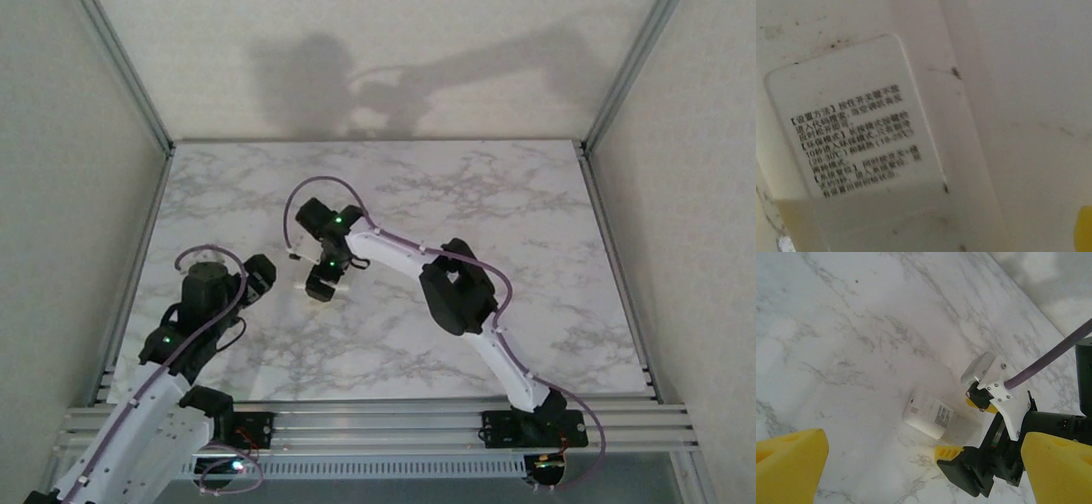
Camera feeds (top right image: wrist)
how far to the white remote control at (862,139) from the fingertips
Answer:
approx. 1.2 in
